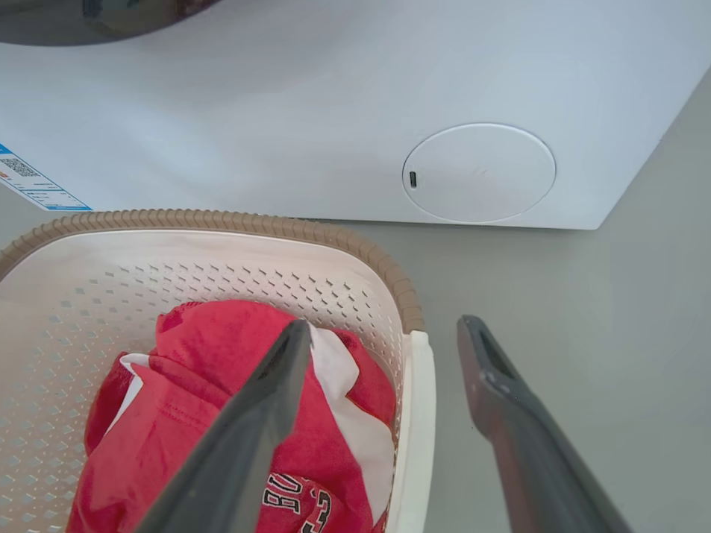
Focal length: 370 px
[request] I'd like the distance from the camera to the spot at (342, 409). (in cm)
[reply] around 22.3 centimeters
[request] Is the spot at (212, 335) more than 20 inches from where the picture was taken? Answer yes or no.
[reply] no
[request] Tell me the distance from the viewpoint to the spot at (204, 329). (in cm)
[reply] around 24.7 centimeters
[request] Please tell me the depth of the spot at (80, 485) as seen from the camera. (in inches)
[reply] around 9.0 inches
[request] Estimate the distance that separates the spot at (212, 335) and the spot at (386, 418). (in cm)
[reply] around 12.6 centimeters
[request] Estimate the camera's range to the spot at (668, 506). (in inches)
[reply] around 8.5 inches
